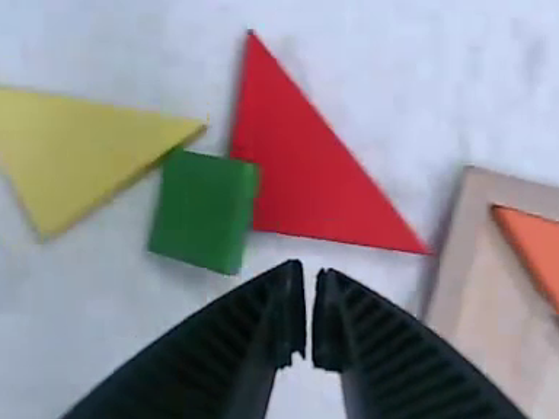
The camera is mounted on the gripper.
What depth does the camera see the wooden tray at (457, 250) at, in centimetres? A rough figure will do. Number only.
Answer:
21
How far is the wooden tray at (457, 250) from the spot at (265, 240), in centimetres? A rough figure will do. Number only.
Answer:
7
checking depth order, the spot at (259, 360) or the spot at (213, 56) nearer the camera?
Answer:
spot at (259, 360)
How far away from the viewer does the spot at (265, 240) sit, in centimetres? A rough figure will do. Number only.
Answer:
23
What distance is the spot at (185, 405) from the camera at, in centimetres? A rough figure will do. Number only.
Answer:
9
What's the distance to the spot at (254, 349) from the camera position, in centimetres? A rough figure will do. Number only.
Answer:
11
